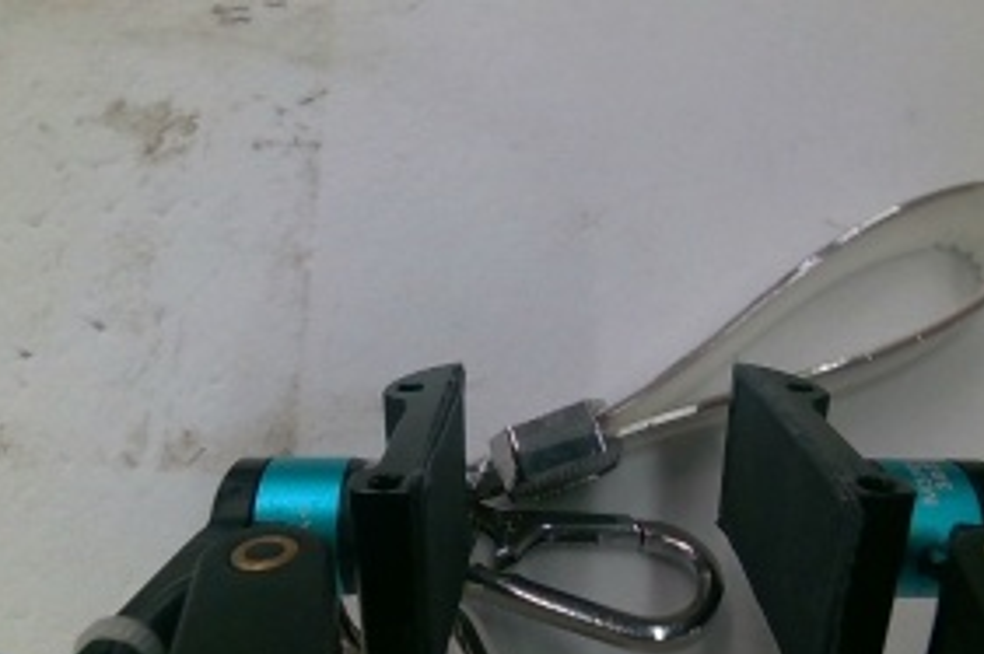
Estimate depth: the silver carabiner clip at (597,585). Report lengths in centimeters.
Roughly 11.8 cm.
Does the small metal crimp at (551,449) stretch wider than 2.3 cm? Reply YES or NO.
NO
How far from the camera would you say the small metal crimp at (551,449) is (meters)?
Around 0.119 m.
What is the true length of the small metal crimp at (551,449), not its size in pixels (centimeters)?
About 1.8 cm.
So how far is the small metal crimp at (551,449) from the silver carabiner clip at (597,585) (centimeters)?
My estimate is 2.2 cm.
